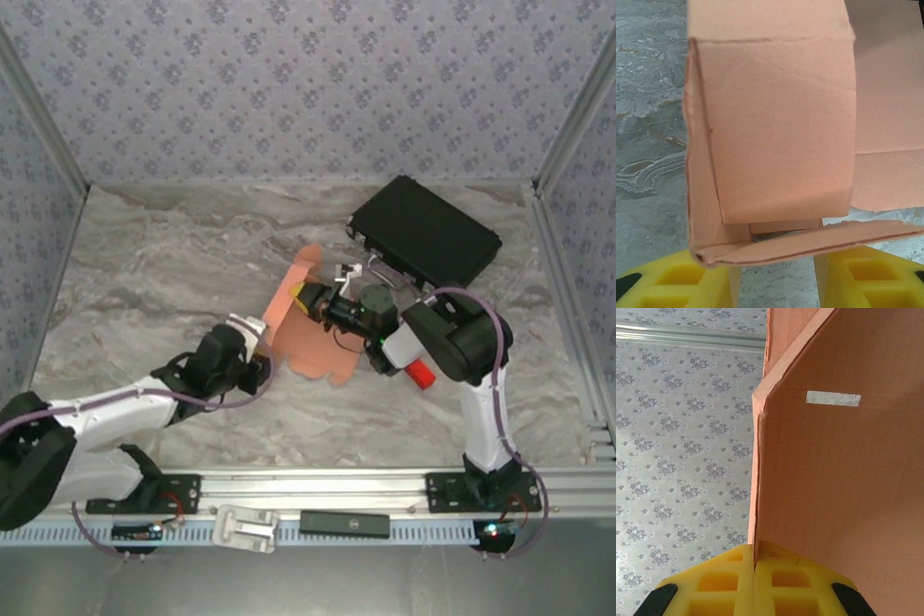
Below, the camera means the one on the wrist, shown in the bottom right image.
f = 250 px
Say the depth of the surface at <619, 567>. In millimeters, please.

Approx. 606 millimeters

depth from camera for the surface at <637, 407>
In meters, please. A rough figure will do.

Approx. 0.64 meters

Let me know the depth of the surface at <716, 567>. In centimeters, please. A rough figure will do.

Approx. 7 centimeters

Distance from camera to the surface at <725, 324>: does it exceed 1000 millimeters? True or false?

False

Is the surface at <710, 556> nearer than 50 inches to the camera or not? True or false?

True

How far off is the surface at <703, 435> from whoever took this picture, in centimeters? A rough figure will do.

Approx. 66 centimeters

